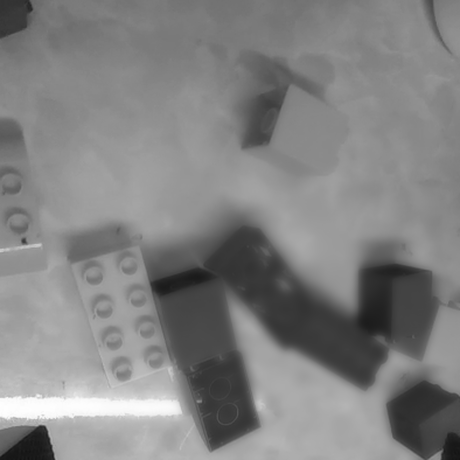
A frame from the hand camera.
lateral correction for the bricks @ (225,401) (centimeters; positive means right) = -1
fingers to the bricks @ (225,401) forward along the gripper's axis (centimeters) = 12
